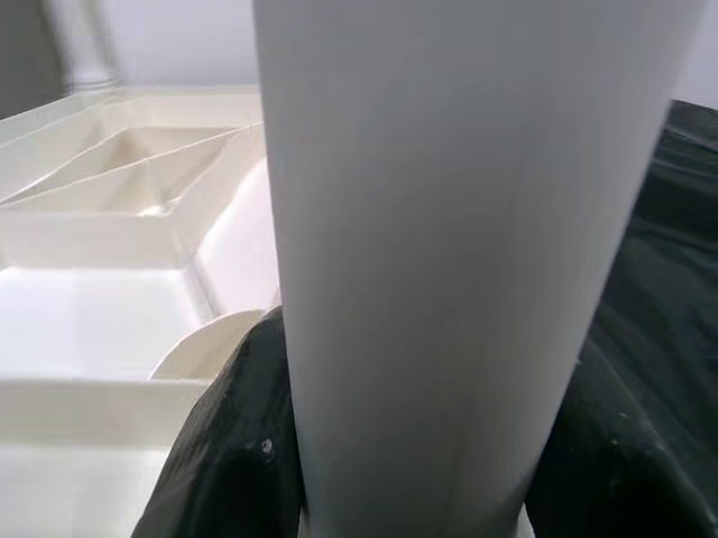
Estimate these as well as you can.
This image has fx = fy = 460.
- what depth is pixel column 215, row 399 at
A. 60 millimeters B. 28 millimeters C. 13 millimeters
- A
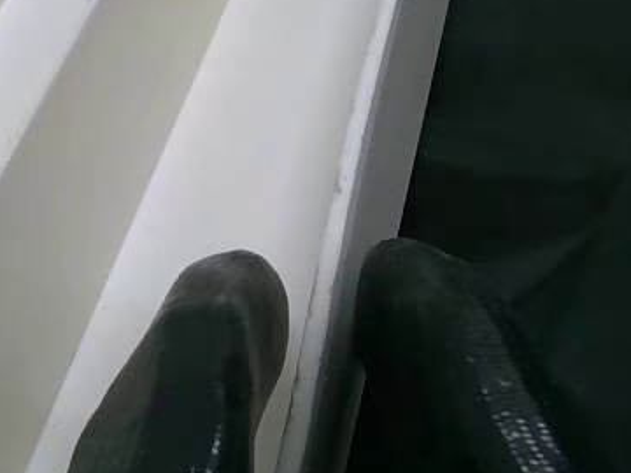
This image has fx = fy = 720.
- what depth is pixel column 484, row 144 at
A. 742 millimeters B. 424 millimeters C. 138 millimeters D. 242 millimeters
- C
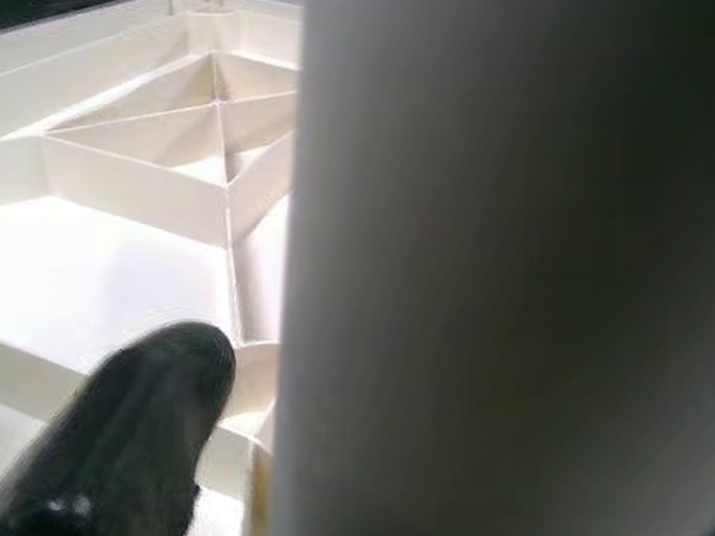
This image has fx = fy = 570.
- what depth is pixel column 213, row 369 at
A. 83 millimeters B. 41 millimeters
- A
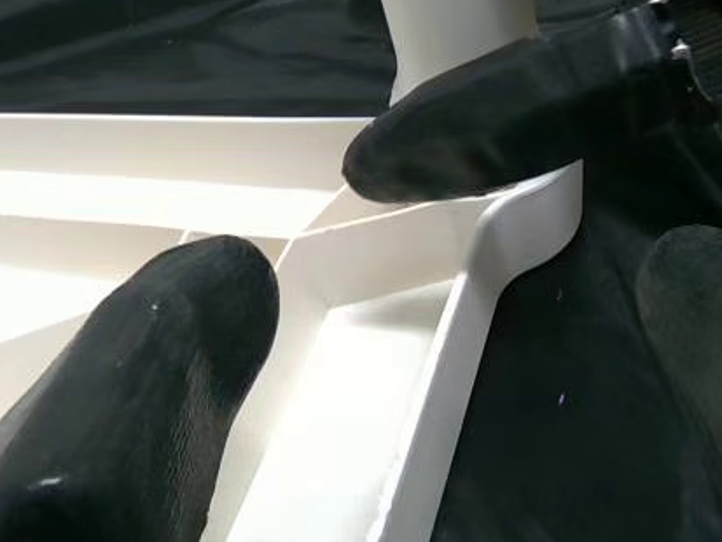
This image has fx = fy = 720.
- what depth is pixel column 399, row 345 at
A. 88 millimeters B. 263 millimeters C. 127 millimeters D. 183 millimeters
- D
